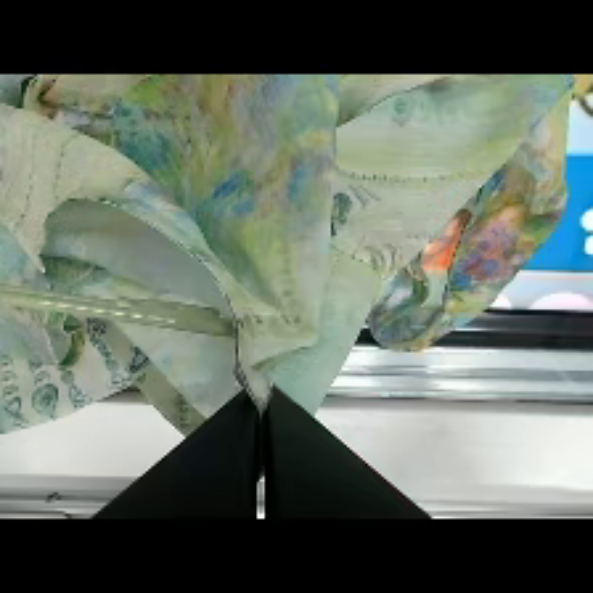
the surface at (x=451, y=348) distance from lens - 0.404 m
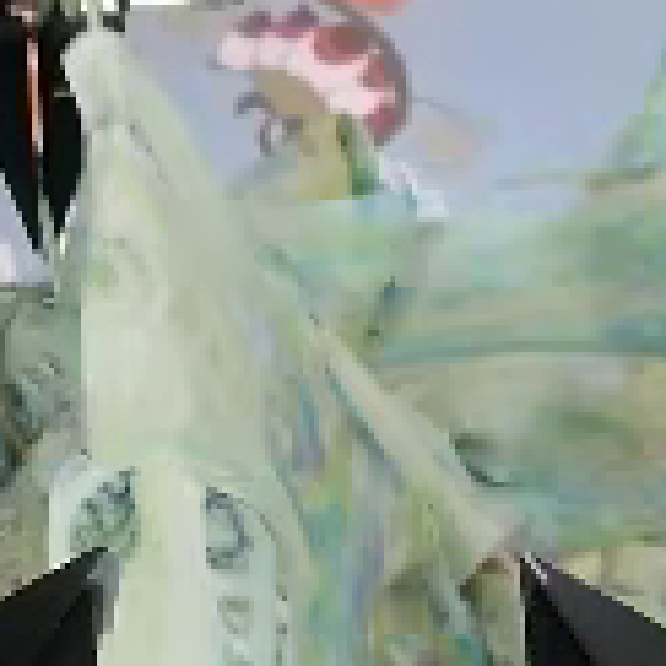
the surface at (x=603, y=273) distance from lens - 0.480 m
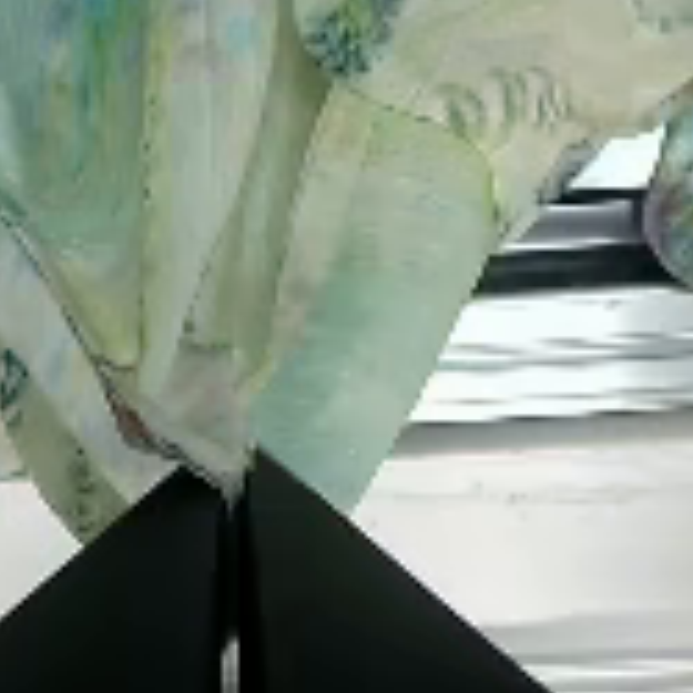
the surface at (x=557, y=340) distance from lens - 0.356 m
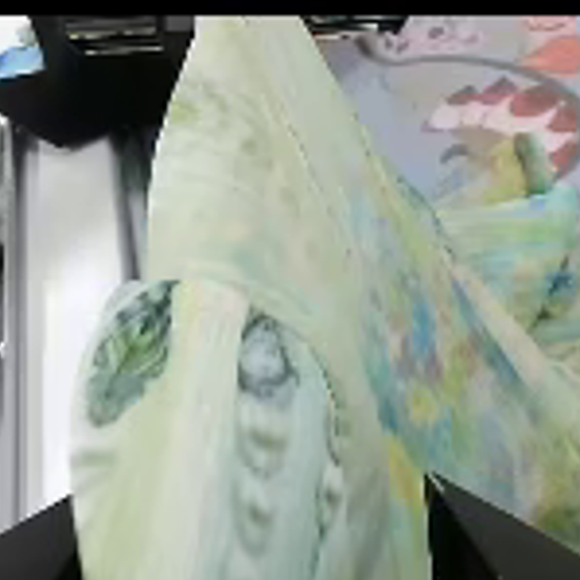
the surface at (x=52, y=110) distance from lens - 0.702 m
